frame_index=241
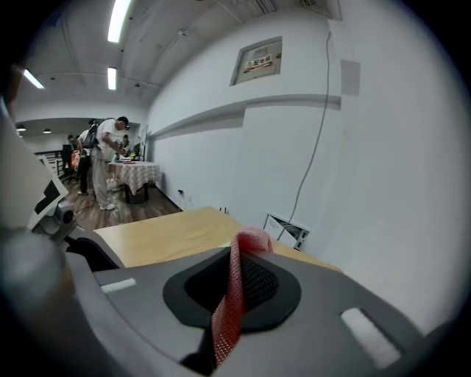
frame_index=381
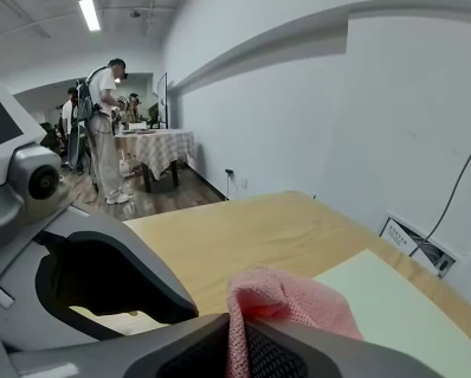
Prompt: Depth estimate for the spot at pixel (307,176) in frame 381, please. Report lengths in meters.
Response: 0.97 metres.

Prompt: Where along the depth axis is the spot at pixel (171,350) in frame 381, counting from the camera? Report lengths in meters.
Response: 0.05 metres.

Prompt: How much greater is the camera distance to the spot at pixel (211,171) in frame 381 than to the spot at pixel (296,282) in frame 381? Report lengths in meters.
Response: 2.18 metres.

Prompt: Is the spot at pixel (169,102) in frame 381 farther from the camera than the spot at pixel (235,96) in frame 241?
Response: Yes.

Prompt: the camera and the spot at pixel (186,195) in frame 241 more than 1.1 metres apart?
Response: Yes.

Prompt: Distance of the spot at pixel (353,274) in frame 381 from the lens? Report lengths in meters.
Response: 0.14 metres.

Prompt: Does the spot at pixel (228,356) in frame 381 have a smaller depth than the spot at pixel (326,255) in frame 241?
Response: Yes.

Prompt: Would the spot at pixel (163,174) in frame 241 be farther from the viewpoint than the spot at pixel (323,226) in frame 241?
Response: Yes.

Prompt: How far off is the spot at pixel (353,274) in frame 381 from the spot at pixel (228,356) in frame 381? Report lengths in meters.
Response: 0.14 metres.

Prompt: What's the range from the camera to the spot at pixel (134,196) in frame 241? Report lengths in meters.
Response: 1.90 metres.

